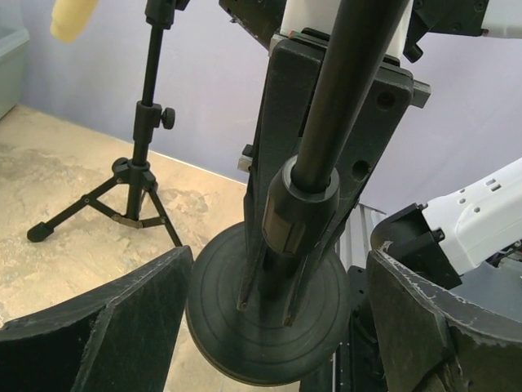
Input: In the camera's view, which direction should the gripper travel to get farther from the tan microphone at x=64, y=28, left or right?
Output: Right.
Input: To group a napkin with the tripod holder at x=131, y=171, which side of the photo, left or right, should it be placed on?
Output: Left.
